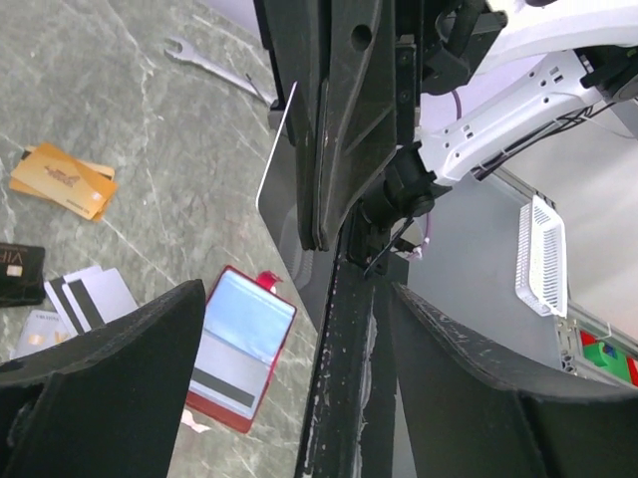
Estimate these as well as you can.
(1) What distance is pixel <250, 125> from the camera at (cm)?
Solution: roughly 63.0cm
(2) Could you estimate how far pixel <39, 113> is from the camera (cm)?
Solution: roughly 47.0cm
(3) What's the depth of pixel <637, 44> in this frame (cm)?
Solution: roughly 38.2cm
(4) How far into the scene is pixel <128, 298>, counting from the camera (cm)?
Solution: roughly 43.4cm
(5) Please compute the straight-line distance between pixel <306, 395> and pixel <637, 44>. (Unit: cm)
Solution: roughly 47.7cm
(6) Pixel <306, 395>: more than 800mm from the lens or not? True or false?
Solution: false
